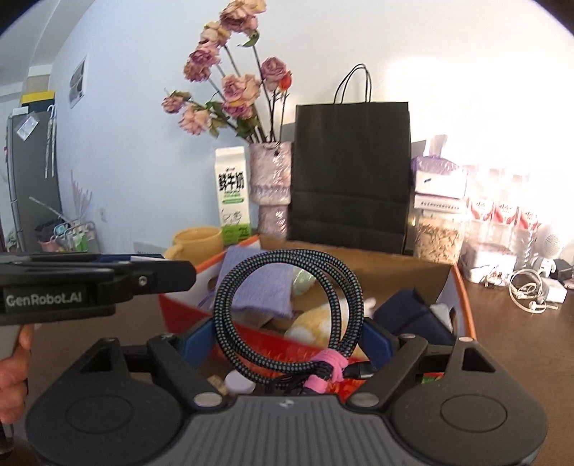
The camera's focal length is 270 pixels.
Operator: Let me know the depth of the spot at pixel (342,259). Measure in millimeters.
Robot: approx. 412 mm
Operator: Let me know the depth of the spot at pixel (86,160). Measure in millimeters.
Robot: approx. 1300 mm
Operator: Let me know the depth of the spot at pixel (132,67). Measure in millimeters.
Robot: approx. 852 mm
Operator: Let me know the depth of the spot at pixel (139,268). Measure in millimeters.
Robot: approx. 100 mm
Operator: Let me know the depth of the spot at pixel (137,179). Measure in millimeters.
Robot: approx. 1059 mm
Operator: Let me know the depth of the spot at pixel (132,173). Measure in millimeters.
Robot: approx. 1069 mm
